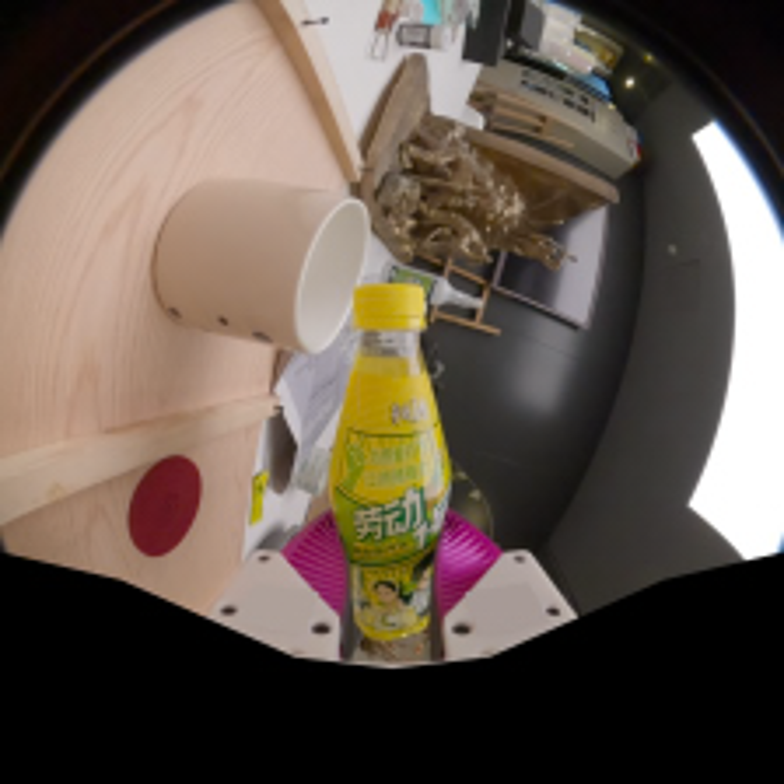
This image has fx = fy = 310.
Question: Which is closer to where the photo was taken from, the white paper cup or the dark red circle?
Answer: the white paper cup

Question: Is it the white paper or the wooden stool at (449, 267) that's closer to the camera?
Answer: the white paper

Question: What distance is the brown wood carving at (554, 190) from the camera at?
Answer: 41.1 centimeters

